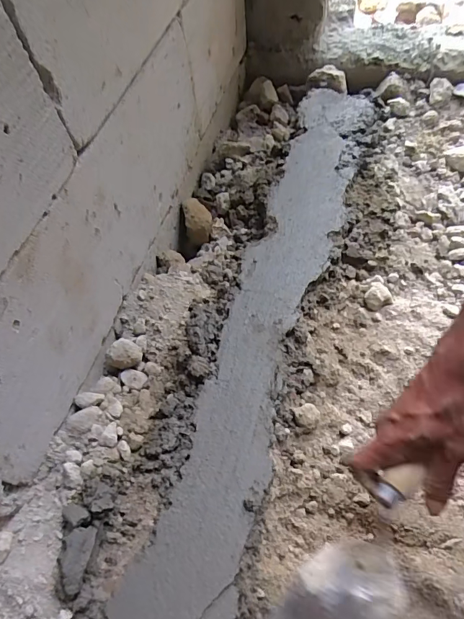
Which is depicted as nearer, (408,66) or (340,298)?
(340,298)

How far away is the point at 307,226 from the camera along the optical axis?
2.089ft

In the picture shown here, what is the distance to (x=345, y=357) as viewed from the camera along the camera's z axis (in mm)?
555

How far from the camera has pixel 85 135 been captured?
421 mm

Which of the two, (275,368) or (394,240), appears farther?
(394,240)

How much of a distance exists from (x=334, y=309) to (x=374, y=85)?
51.9 centimetres

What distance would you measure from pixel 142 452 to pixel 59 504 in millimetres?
104

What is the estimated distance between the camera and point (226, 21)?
75.3cm

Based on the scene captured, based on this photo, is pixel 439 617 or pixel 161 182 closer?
pixel 439 617

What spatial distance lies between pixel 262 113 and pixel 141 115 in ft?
1.320

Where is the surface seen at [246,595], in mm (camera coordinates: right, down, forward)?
(14, 284, 401)

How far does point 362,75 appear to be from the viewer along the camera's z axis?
836mm

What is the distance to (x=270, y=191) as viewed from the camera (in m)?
0.683

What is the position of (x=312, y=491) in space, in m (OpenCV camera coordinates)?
(0.092, 0.209, 0.467)

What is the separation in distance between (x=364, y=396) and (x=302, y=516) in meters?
0.169

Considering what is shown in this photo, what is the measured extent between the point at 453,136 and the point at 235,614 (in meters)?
0.814

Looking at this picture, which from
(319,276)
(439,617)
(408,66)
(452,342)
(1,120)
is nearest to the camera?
(1,120)

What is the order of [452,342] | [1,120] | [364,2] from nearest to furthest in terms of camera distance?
1. [1,120]
2. [452,342]
3. [364,2]

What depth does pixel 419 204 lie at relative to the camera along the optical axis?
673 millimetres

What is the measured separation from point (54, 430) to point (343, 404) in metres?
0.353

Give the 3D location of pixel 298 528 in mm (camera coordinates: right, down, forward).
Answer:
(73, 243, 452)

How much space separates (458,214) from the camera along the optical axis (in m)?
0.669

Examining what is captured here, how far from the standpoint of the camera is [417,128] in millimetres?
788
